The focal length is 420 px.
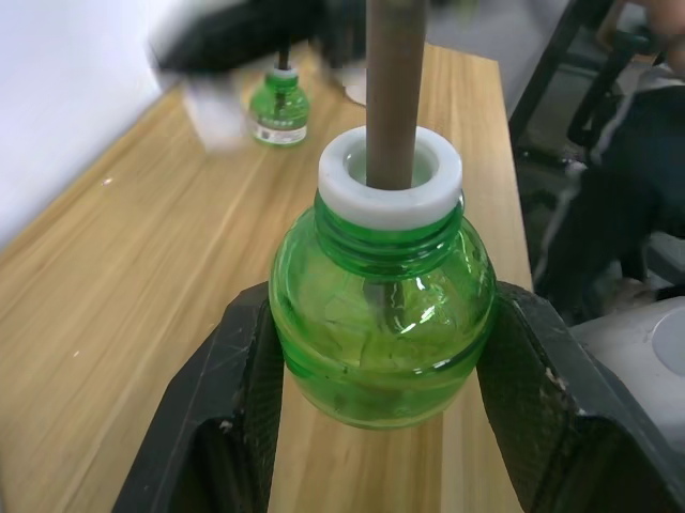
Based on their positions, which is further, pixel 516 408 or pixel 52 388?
pixel 52 388

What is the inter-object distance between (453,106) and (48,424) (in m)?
0.377

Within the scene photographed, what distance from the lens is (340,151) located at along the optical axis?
0.067 meters

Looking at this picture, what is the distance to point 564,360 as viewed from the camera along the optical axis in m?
0.063

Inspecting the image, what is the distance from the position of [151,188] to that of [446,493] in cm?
21.9

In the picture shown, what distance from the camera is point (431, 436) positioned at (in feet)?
0.577

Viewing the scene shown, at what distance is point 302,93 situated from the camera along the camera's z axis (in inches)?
11.30

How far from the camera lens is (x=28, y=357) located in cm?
16.9

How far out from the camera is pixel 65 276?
19.8 centimetres

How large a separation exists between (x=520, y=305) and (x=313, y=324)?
0.122ft

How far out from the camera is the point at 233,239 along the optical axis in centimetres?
22.9

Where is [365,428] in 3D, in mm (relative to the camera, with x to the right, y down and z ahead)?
(5, 34, 83)

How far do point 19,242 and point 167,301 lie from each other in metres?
0.085

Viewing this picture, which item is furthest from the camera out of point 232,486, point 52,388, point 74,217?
point 74,217

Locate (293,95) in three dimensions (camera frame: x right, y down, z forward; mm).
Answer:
(-31, -108, 281)

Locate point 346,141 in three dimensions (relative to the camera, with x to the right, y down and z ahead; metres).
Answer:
(0.001, -0.019, 0.068)

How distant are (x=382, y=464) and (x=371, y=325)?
12.1cm

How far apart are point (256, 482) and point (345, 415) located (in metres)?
0.022

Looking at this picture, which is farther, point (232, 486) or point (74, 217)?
point (74, 217)

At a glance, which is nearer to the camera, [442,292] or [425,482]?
[442,292]

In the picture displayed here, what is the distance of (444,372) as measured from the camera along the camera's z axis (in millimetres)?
73

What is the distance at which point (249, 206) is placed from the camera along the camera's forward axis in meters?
0.249

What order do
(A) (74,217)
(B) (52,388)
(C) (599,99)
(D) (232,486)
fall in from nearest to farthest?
(D) (232,486), (B) (52,388), (A) (74,217), (C) (599,99)
